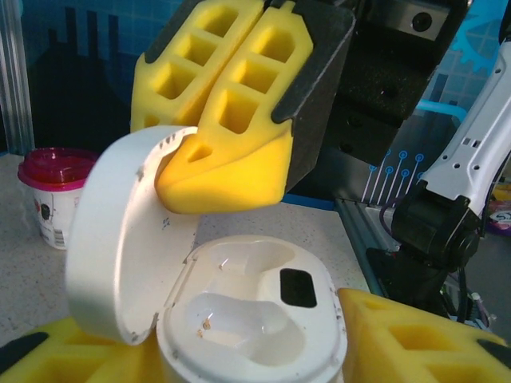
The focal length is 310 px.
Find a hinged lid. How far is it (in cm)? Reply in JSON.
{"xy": [120, 223], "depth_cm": 5.3}
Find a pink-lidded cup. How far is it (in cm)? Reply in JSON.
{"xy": [56, 171], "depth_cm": 35.0}
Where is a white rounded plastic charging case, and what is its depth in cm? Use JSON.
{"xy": [243, 309], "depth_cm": 6.2}
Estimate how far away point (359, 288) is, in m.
0.419
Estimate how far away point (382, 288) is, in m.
0.422
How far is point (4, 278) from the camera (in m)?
0.335
